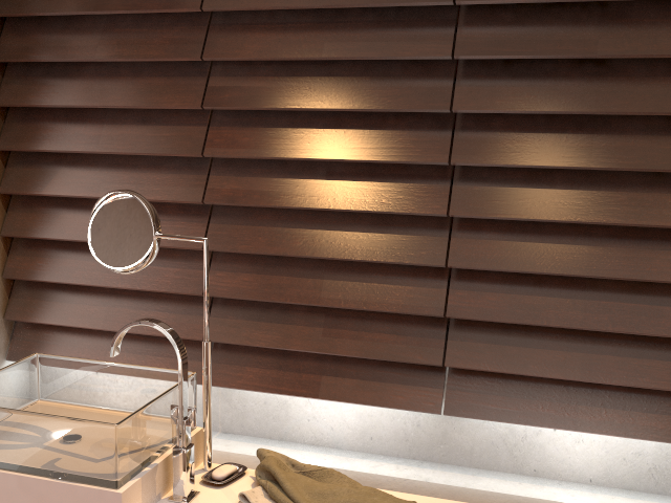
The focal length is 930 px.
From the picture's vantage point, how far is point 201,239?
1904mm

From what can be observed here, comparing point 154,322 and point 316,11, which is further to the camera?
point 316,11

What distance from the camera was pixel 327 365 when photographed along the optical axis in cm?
372

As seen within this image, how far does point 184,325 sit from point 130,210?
1890 millimetres

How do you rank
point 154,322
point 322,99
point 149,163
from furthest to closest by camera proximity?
1. point 149,163
2. point 322,99
3. point 154,322

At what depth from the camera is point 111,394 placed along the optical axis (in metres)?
2.06

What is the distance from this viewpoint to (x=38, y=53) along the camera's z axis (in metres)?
3.81

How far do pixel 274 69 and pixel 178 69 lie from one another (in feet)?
1.36

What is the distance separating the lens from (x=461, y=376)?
358 centimetres

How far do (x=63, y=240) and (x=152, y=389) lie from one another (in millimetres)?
2085

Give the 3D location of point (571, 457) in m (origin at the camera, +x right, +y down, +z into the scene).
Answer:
(0.89, 0.78, 3.61)

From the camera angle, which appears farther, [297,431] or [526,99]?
[297,431]

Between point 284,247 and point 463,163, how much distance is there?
772 millimetres

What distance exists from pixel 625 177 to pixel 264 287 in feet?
4.63

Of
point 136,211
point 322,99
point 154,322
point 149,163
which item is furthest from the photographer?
point 149,163

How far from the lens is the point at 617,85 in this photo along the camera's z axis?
127 inches

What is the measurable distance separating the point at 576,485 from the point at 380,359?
0.87 meters

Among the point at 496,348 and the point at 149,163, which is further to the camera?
the point at 149,163

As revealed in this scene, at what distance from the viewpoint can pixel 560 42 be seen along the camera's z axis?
10.6 ft

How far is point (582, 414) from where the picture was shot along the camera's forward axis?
342cm

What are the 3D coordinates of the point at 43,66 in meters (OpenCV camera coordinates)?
(-1.25, -0.79, 3.91)

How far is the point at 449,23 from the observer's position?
3.36 meters

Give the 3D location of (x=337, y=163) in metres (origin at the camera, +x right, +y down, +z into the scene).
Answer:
(0.01, -0.34, 3.60)
